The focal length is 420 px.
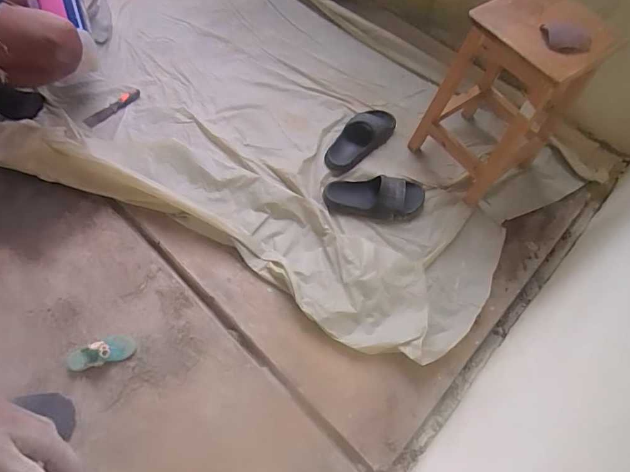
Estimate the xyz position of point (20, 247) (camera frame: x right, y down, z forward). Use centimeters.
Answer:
(-82.0, 3.2, 117.5)

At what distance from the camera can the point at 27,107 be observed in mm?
1380

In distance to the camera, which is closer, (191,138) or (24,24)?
(24,24)

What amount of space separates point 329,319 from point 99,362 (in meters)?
0.573

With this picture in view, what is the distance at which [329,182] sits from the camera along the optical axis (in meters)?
1.339

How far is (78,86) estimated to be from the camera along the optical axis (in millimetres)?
1442

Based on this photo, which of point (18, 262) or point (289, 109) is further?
point (289, 109)

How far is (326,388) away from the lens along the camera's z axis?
1048 millimetres

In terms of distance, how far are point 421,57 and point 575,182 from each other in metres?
0.743

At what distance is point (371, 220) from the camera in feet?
4.133

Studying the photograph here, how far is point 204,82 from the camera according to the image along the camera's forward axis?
151.7 centimetres

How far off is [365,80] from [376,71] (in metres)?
0.070

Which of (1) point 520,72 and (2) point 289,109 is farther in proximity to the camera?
(2) point 289,109

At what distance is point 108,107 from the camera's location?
142.9 cm

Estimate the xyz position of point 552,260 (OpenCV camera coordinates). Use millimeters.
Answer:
(728, 74, 1266)

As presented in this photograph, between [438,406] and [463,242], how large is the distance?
18.83 inches

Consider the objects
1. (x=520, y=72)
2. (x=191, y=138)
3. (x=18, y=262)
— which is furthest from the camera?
(x=191, y=138)

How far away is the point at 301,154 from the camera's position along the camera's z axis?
1.364 m

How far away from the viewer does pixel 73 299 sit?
43.62 inches

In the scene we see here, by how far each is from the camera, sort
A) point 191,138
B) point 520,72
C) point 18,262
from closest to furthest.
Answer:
point 520,72 < point 18,262 < point 191,138

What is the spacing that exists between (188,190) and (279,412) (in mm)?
712

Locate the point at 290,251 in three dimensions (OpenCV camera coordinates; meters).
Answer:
(-0.069, 0.042, 1.201)

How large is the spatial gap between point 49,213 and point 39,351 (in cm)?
41.3
